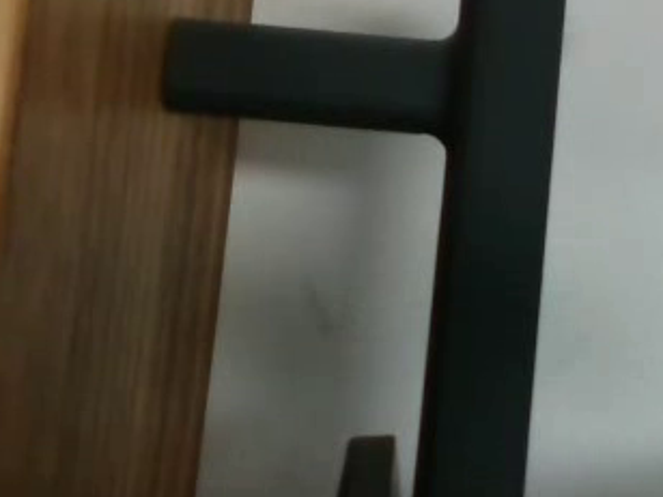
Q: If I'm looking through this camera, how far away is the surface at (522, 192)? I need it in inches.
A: 7 in
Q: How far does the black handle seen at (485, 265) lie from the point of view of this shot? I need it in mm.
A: 166 mm
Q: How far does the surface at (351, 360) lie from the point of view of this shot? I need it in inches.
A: 9 in
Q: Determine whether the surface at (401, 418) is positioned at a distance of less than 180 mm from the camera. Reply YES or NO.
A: NO
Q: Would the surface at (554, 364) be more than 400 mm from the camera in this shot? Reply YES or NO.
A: NO
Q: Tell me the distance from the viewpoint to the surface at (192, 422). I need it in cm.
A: 23 cm
